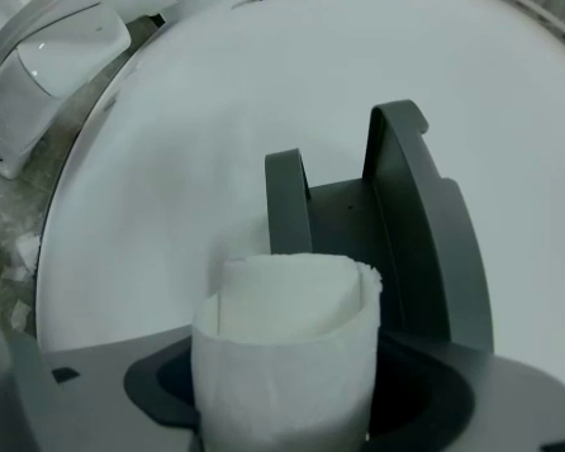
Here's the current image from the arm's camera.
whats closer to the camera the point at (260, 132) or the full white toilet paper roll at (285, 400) full white toilet paper roll at (285, 400)
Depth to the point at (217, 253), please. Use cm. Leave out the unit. 19.4
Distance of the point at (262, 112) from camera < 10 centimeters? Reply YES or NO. NO
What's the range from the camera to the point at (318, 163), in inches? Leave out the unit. 7.6
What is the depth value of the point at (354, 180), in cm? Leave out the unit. 17.0
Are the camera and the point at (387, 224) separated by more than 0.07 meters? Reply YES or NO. YES
